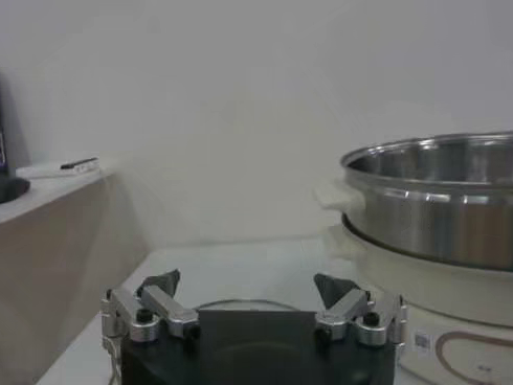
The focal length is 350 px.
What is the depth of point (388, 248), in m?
0.35
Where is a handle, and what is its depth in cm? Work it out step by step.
Pixel: (336, 197)
Opposite edges: (316, 198), (360, 193)
Size in pixels = sqrt((360 - 316)**2 + (198 - 193)**2) = 44 px
Real size ~ 4.8 cm
Distance = focal length * real size / size in pixels = 350 * 4.8 / 44 = 38.2 cm
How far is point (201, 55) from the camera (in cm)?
70.7
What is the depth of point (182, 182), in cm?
77.9
